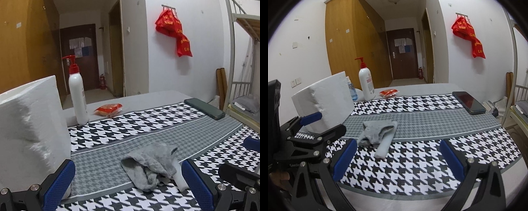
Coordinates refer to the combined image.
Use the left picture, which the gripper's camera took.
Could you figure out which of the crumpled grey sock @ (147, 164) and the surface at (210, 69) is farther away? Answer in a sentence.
That would be the surface at (210, 69).

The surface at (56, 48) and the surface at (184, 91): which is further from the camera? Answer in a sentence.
I'd go with the surface at (56, 48).

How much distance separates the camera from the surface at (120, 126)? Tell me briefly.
About 33.2 cm from the camera.

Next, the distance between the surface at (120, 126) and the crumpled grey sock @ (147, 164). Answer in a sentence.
They're about 16.7 cm apart.

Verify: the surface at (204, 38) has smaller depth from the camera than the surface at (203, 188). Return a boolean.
False

